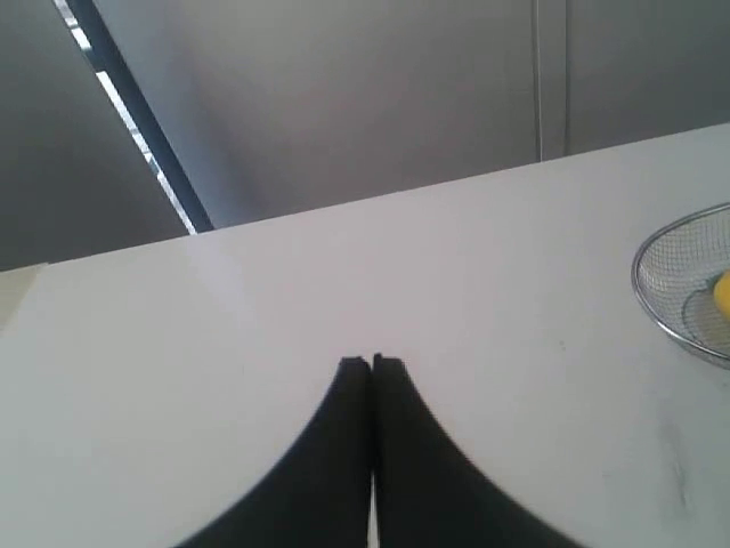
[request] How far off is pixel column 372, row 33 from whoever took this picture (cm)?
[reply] 96.2 cm
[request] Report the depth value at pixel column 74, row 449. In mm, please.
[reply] 627 mm
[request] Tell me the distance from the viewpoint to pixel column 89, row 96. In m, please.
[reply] 1.000 m
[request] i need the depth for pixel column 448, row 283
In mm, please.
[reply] 705 mm
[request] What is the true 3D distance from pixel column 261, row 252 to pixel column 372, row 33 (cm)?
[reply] 42.4 cm
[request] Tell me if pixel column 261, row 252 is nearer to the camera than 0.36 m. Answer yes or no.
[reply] no
